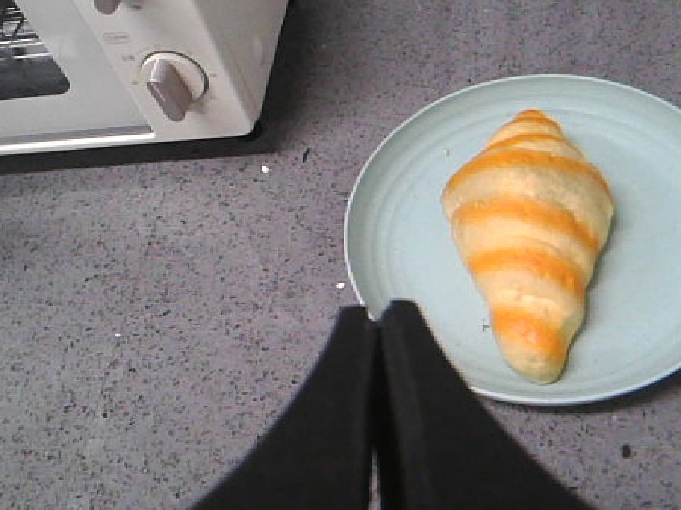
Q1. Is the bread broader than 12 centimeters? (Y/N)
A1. N

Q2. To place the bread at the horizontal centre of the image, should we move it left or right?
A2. left

